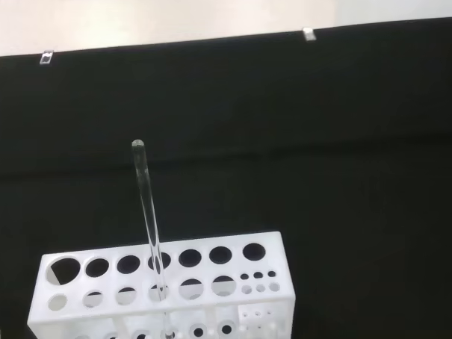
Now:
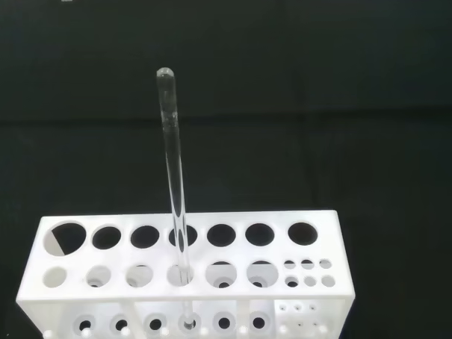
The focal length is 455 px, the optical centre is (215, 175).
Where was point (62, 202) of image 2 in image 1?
[54, 242]
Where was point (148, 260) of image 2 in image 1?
[132, 282]
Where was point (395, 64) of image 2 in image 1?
[332, 104]
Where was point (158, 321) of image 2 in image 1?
[143, 335]
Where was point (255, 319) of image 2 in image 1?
[223, 327]
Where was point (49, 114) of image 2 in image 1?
[37, 166]
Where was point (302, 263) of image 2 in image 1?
[254, 274]
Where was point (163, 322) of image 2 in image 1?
[147, 334]
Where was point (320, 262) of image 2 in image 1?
[268, 273]
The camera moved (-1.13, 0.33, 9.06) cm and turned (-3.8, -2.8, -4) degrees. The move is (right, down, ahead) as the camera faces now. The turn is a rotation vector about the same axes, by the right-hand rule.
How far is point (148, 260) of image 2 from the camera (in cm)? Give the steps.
Same point in image 1: (132, 282)
Lens distortion: small
Without the rotation = (132, 282) rotated by (3.8, 2.8, 4) degrees = (150, 245)
Disparity in y = 245 - 260 = -15 px
Pixels from centre = 245 - 175 = 70 px
Depth = (focal length * move down - pixels from centre * move ahead) / disparity = (455 * 0.33 - 70 * 9.06) / (-15) = (150.15 - 634.2) / (-15) = -484.05 / (-15) = 32.3 cm
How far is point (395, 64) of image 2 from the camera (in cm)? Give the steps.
Same point in image 1: (332, 104)
Lens distortion: small
Without the rotation = (332, 104) rotated by (3.8, 2.8, 4) degrees = (364, 81)
Disparity in x = 364 - 395 = -31 px
Pixels from centre = 364 - 215 = 149 px
Depth = (focal length * move right - pixels from centre * move ahead) / disparity = (455 * (-1.13) - 149 * 9.06) / (-31) = (-514.15 - 1349.94) / (-31) = -1864.09 / (-31) = 60.1 cm
